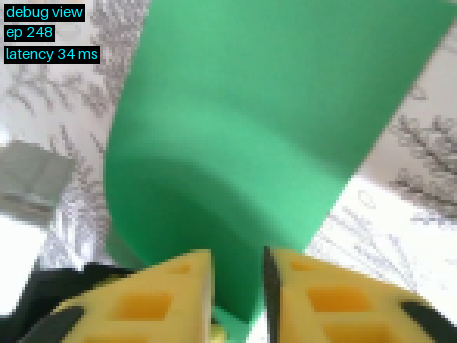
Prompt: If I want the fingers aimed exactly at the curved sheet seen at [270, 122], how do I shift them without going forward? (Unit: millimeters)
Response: 11mm right, 21mm up

